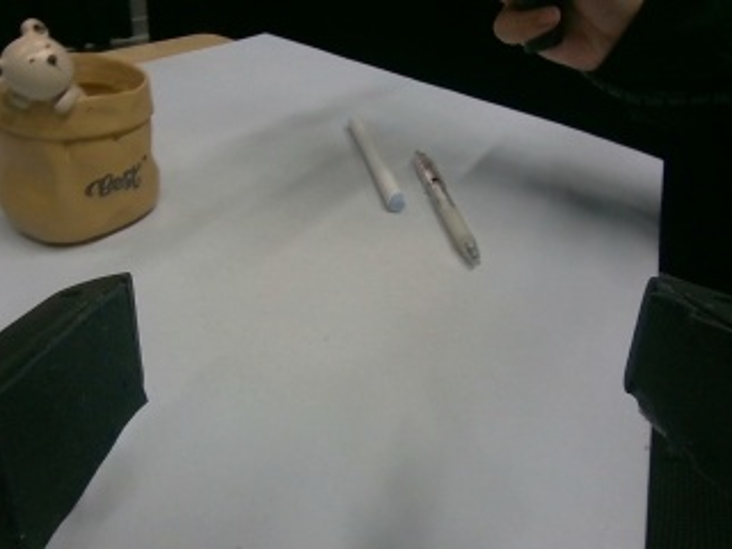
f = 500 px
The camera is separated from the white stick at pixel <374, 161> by 37.8 cm.
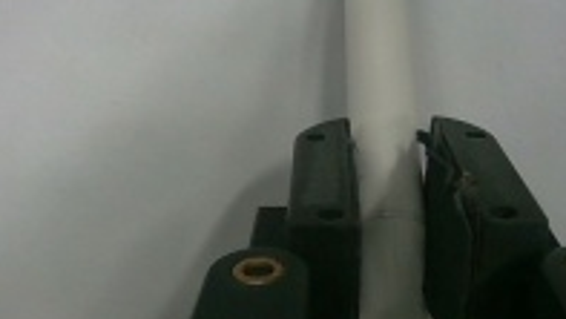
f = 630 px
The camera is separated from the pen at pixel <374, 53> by 9.9 cm.
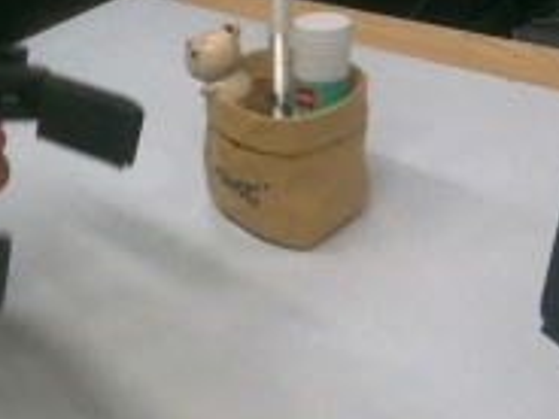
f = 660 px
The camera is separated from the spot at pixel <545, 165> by 38.1 cm.
